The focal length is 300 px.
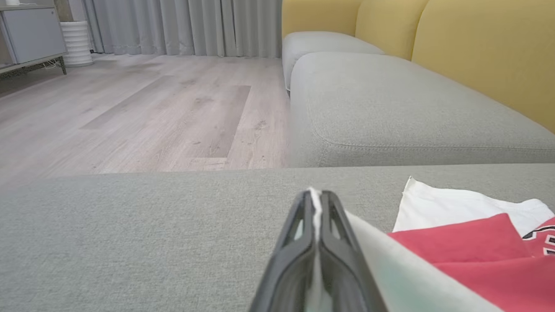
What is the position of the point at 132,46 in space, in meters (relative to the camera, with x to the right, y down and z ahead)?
(-1.539, -1.167, 3.501)

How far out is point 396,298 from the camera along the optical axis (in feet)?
0.34

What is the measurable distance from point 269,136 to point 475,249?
1.30 m

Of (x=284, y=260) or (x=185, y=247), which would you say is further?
(x=185, y=247)

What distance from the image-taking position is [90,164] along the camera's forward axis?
3.937 feet

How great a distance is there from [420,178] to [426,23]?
130.7 centimetres

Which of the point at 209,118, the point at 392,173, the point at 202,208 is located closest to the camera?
the point at 202,208

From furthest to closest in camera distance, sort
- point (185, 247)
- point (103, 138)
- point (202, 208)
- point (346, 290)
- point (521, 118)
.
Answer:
point (103, 138)
point (521, 118)
point (202, 208)
point (185, 247)
point (346, 290)

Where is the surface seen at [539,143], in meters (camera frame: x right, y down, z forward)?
(0.517, -0.027, 0.535)

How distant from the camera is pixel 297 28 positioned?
265.9 centimetres

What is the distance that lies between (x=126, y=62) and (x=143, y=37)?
22.15 inches

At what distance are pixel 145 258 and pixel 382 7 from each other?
211.5 cm

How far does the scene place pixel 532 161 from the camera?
1.718 feet

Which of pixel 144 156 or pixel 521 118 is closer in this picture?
pixel 521 118

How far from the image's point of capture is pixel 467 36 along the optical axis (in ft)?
3.38

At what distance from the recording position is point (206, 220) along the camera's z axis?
0.28m

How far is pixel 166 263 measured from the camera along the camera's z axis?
0.747 feet

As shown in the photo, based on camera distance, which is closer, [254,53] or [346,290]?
[346,290]

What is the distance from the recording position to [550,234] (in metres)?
0.19

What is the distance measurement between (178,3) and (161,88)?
1.59 metres

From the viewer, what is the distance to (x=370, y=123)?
1.909 feet

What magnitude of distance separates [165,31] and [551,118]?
3553mm

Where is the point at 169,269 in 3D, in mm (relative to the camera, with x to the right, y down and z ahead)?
(-77, 82, 222)
